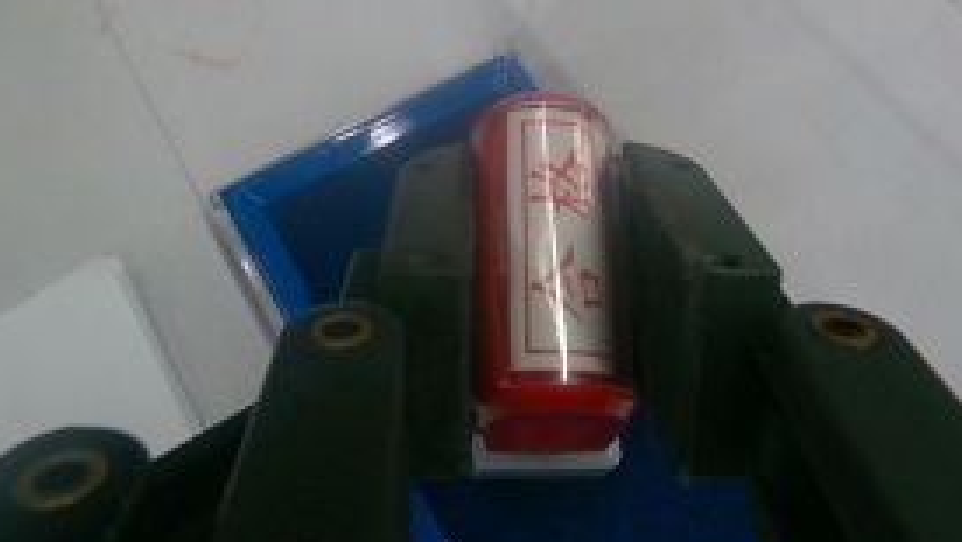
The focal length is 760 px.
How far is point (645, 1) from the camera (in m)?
0.235
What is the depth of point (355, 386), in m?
0.062
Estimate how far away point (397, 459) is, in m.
0.055
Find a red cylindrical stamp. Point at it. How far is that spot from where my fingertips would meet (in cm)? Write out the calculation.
Where the fingertips would meet: at (538, 211), depth ≈ 11.2 cm
Red cylindrical stamp: at (554, 396), depth ≈ 8.3 cm
Forward = object depth − fingertip depth = 8.3 − 11.2 = -2.9 cm
Right of the fingertips ≈ 0.0 cm
Down from the fingertips ≈ 1.9 cm
Distance = √(forward² + right² + down²) = √((-2.9)² + 0.0² + 1.9²) = 3.5 cm
